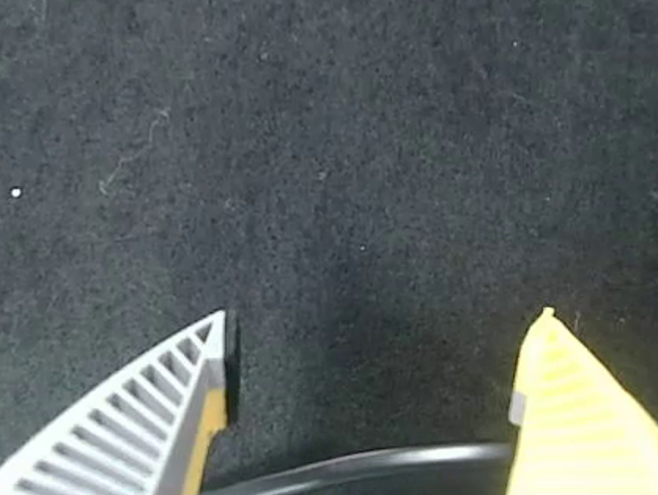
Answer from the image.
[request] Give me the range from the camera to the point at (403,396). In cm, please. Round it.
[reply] 15
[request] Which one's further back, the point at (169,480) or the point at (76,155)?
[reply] point at (76,155)
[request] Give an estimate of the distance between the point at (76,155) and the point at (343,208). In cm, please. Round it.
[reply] 6
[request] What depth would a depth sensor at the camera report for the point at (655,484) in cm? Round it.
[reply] 9
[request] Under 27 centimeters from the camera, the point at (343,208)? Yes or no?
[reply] yes
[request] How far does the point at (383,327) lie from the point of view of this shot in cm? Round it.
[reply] 15
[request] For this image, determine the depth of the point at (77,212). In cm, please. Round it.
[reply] 16
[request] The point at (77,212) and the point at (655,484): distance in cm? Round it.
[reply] 12
